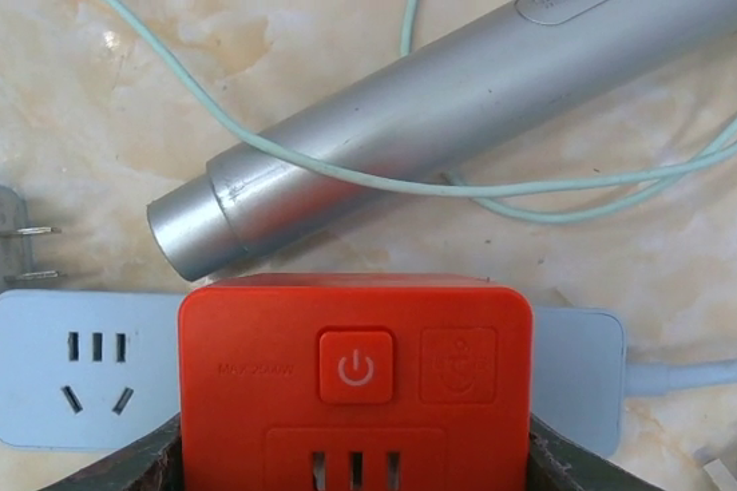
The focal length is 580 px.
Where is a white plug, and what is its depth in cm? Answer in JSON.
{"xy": [79, 343], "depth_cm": 15.4}
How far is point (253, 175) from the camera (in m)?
0.152
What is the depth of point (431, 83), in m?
0.151
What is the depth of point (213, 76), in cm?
17.8
